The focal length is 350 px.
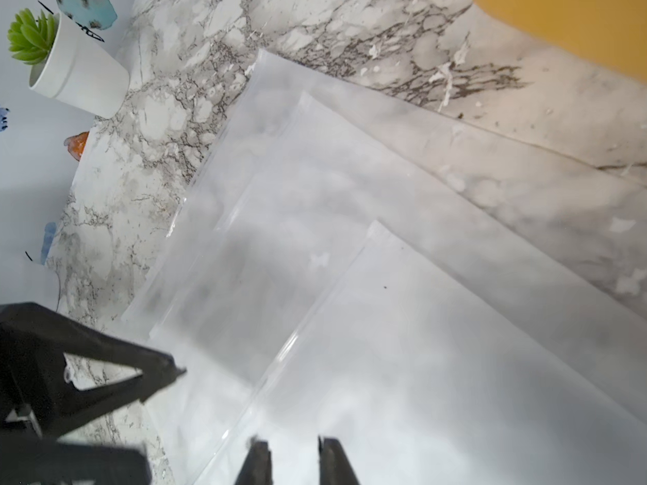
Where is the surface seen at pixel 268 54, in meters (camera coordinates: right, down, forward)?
(-0.045, -0.137, 0.279)

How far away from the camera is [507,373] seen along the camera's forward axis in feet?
0.470

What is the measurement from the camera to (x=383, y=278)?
0.594 feet

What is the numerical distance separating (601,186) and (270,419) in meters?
0.184

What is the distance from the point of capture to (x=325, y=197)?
0.214 m

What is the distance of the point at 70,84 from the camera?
1.257 feet

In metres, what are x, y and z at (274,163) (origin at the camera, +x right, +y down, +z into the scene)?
(-0.035, -0.051, 0.243)

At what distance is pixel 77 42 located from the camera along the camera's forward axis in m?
0.377

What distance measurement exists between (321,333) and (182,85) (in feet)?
0.971

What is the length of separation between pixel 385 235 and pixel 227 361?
0.425 feet

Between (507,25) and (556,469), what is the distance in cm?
17.8

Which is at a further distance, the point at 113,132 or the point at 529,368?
the point at 113,132

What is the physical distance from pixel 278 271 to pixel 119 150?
1.028ft

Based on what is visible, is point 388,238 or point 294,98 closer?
point 388,238

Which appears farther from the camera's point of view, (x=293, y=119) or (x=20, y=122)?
(x=20, y=122)

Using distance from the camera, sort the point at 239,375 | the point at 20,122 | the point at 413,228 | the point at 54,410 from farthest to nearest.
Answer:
the point at 20,122
the point at 239,375
the point at 413,228
the point at 54,410

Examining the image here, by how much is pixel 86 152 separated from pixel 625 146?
22.10 inches

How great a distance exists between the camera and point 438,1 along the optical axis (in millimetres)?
209

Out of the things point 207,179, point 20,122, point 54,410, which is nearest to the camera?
point 54,410

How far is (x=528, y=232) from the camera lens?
15.4cm

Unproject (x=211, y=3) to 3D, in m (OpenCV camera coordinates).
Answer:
(-0.118, -0.230, 0.363)

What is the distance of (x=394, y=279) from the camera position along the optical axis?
178 mm

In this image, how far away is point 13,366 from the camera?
0.416 feet
